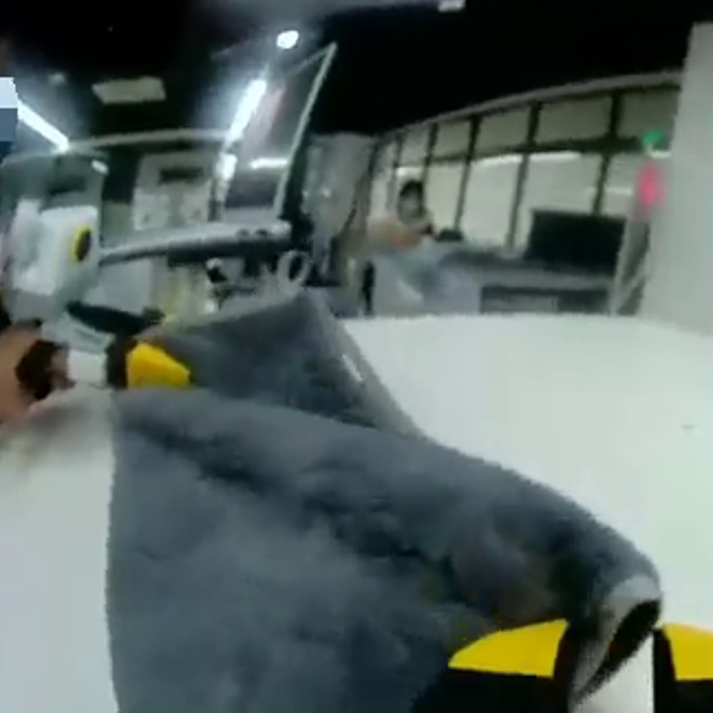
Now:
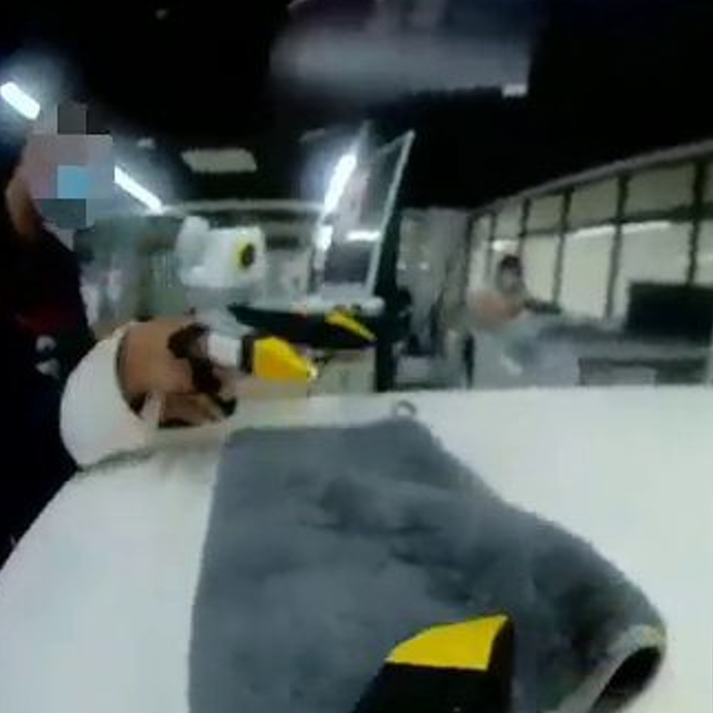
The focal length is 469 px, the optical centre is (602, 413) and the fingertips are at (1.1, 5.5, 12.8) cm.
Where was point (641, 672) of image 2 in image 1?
[637, 628]
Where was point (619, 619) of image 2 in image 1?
[610, 569]
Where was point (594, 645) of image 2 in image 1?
[589, 601]
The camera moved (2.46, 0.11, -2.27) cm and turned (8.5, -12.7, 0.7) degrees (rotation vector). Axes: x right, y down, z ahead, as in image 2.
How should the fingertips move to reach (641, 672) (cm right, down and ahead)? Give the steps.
Match in image 1: (637, 628)
Lens distortion: significant, but it mostly cancels in the depth
With the camera's turn undone = (637, 628) rotated by (-8.5, 12.7, -0.7) degrees = (757, 731)
Shift in x = 757 - 641 = 116 px
Pixels from centre = 757 - 602 = 155 px
Depth = (focal length * move right - pixels from centre * move ahead) / shift = (469 * 2.46 - 155 * (-2.27)) / 116 = (1153.74 - (-351.85)) / 116 = 1505.59 / 116 = 13.0 cm
Right of the camera: about 1.2 cm
Down from the camera: about 8.1 cm
From the fingertips = (right, down, depth) - fingertips = (1.2, 8.1, 13.0) - (1.1, 5.5, 12.8) = (0.1, 2.6, 0.2) cm
If I closed now, would that point be between the fingertips? no
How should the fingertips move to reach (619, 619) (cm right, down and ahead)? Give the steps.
Match in image 1: (610, 569)
Lens distortion: significant, but it mostly cancels in the depth
With the camera's turn undone = (610, 569) rotated by (-8.5, 12.7, -0.7) degrees = (723, 657)
Shift in x = 723 - 619 = 104 px
Pixels from centre = 723 - 602 = 121 px
Depth = (focal length * move right - pixels from centre * move ahead) / shift = (469 * 2.46 - 121 * (-2.27)) / 104 = (1153.74 - (-274.67)) / 104 = 1428.41 / 104 = 13.7 cm
Right of the camera: about 0.5 cm
Down from the camera: about 6.5 cm
From the fingertips = (right, down, depth) - fingertips = (0.5, 6.5, 13.7) - (1.1, 5.5, 12.8) = (-0.6, 1.0, 0.9) cm
If I closed now, would that point be between the fingertips? maybe
